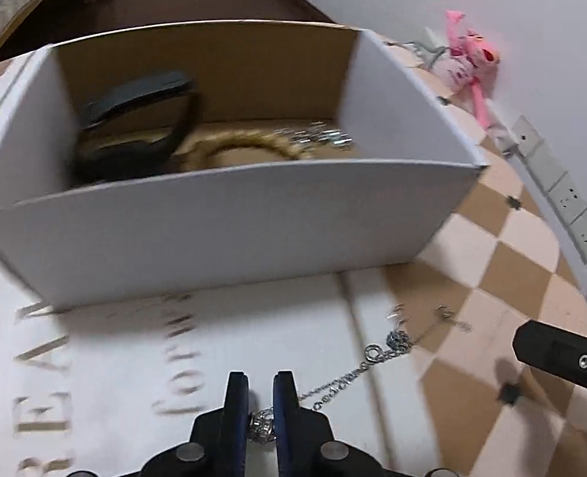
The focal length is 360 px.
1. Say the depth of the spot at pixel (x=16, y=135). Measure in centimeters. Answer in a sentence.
The estimated depth of the spot at pixel (x=16, y=135) from the camera is 10.4 cm.
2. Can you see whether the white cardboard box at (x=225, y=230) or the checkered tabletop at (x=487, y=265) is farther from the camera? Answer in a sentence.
Ranking the white cardboard box at (x=225, y=230) and the checkered tabletop at (x=487, y=265) by depth, the farther comes out as the checkered tabletop.
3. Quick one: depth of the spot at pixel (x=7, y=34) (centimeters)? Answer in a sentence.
Relative to the camera, the spot at pixel (x=7, y=34) sits at a depth of 53.3 cm.
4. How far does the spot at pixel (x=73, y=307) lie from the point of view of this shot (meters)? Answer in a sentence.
In this image, the depth of the spot at pixel (x=73, y=307) is roughly 0.132 m.
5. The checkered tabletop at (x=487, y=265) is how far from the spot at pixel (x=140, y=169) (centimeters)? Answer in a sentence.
The vector from the spot at pixel (x=140, y=169) to the checkered tabletop at (x=487, y=265) has a length of 20.2 cm.
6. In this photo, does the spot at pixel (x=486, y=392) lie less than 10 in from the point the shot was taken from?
yes
